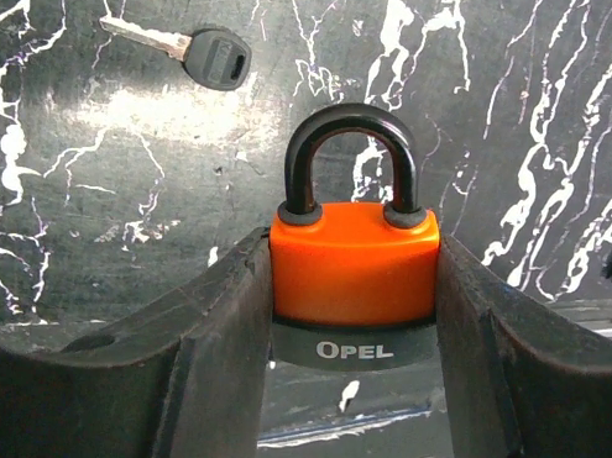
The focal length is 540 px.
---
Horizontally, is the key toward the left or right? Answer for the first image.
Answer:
left
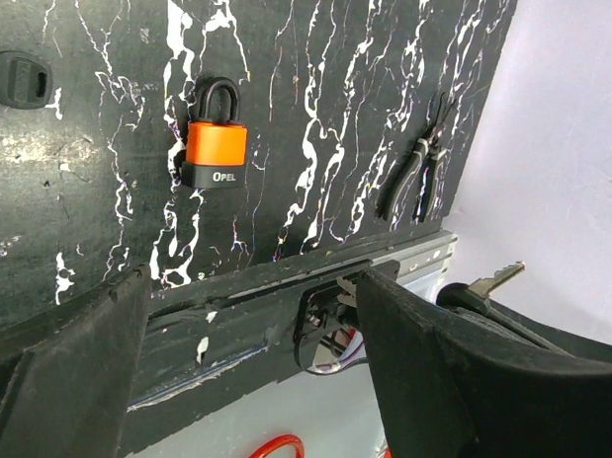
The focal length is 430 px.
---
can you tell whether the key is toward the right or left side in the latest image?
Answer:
left
